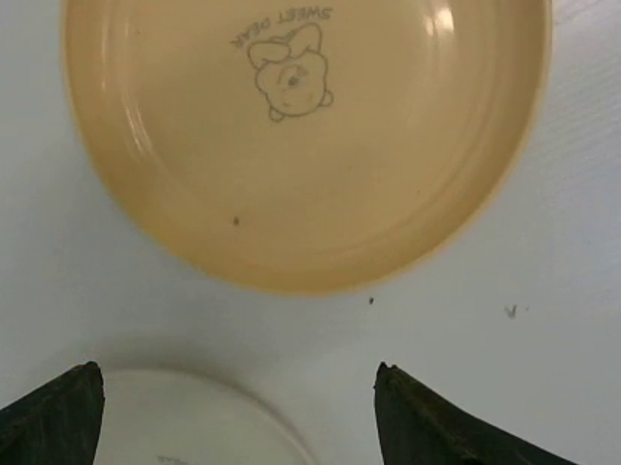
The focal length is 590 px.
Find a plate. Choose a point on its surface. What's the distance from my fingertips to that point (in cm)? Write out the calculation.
Where the fingertips would meet: at (236, 378), depth ≈ 14.9 cm
Plate: at (299, 113), depth ≈ 26.7 cm
Ahead = object depth − fingertip depth = 26.7 − 14.9 = 11.8 cm
Right of the fingertips ≈ 2.3 cm
Down from the fingertips ≈ -10.6 cm
Total distance = √(ahead² + right² + down²) = √(11.8² + 2.3² + (-10.6)²) = 16.0 cm
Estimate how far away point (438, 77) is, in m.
0.250
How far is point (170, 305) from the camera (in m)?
0.321
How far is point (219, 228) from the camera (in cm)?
29.2
